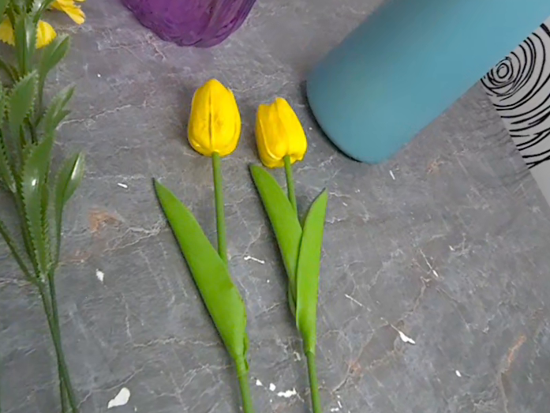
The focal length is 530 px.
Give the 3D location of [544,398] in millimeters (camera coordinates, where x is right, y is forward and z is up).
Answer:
(228, 479, -151)

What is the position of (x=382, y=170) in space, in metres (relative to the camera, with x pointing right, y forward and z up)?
(0.096, 0.483, 0.032)

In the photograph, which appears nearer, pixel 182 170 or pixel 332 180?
pixel 182 170

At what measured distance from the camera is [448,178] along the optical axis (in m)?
0.560

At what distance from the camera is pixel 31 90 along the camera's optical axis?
0.747 ft

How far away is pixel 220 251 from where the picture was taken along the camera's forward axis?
0.305 metres

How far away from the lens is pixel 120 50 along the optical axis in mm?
339

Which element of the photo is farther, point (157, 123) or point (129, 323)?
point (157, 123)

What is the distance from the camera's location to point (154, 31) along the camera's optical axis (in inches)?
14.35

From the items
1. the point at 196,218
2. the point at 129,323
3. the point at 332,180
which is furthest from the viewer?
the point at 332,180

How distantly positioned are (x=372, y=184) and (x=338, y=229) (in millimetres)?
76

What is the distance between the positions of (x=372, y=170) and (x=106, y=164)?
255mm

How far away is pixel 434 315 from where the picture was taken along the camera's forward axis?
0.430 meters

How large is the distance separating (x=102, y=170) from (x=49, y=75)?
0.203 ft

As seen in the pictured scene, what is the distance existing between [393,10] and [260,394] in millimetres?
269

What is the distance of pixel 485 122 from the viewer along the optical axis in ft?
2.338

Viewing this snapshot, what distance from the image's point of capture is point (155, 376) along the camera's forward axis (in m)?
0.258

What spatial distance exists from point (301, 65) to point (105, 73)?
0.682ft

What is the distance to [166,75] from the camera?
0.358 m

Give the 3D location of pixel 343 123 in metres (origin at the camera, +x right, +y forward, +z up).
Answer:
(0.054, 0.427, 0.064)

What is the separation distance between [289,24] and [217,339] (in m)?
0.315

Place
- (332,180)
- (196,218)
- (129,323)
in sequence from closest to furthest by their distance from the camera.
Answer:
(129,323), (196,218), (332,180)
